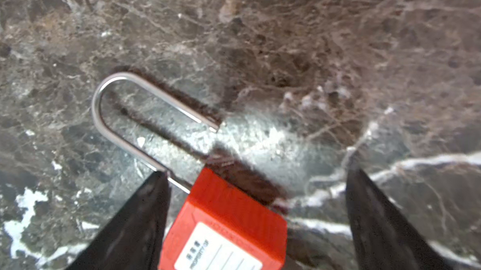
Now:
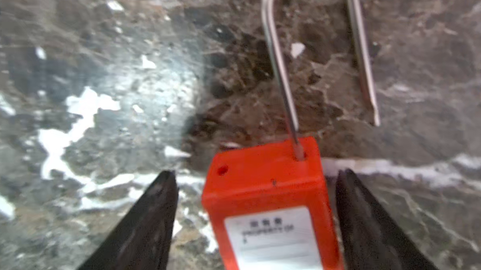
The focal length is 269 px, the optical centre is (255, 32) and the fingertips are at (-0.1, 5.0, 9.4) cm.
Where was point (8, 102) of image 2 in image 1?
out of view
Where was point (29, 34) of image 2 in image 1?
out of view
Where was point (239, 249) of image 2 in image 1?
out of view
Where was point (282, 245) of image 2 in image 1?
out of view
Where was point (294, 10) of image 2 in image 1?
[131, 116]
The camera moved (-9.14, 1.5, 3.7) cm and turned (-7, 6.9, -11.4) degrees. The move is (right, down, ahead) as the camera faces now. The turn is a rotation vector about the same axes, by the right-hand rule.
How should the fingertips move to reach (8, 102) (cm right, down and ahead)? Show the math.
Same point in image 1: out of view, so can't triangulate
Depth: about 10.4 cm
Right of the camera: about -9.6 cm
Down from the camera: about 2.5 cm
From the fingertips = (right, down, depth) - fingertips = (-9.6, 2.5, 10.4) - (-0.1, 5.0, 9.4) = (-9.5, -2.5, 1.0) cm
Between the fingers? no
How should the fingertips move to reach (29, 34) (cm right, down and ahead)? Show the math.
Same point in image 1: out of view, so can't triangulate
Depth: about 9.5 cm
Right of the camera = (x - centre x) * depth / focal length = (29 - 255) * 9.5 / 269 = -8.0 cm
Down from the camera = (y - centre y) * depth / focal length = (34 - 32) * 9.5 / 269 = 0.1 cm
From the fingertips = (right, down, depth) - fingertips = (-8.0, 0.1, 9.5) - (-0.1, 5.0, 9.4) = (-7.9, -4.9, 0.1) cm
Between the fingers? no
